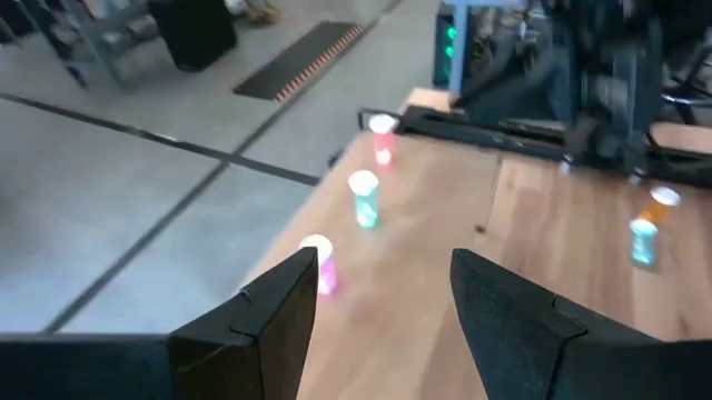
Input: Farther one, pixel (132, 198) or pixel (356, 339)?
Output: pixel (132, 198)
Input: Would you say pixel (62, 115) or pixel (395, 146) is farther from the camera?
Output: pixel (62, 115)
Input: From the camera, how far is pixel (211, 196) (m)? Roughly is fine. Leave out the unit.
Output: 2.0
